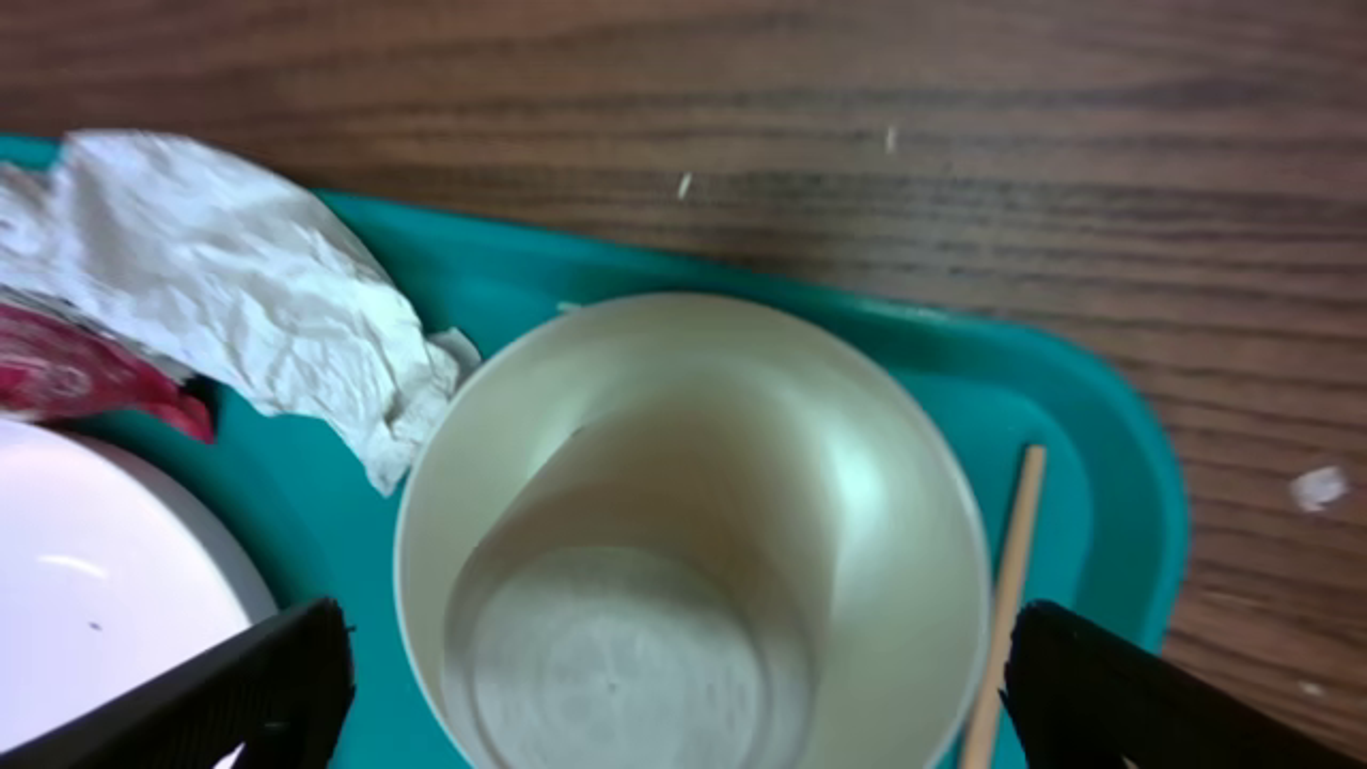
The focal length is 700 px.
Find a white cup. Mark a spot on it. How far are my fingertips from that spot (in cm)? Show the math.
Where the fingertips would meet: pixel (675, 636), depth ≈ 9.5 cm
White cup: pixel (684, 532), depth ≈ 9.7 cm
Forward = object depth − fingertip depth = 9.7 − 9.5 = 0.2 cm
Right of the fingertips ≈ 0.1 cm
Down from the fingertips ≈ -1.4 cm
Total distance = √(forward² + right² + down²) = √(0.2² + 0.1² + (-1.4)²) = 1.4 cm
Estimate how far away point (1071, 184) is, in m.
0.163
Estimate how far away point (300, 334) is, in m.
0.165
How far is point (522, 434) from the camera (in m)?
0.143
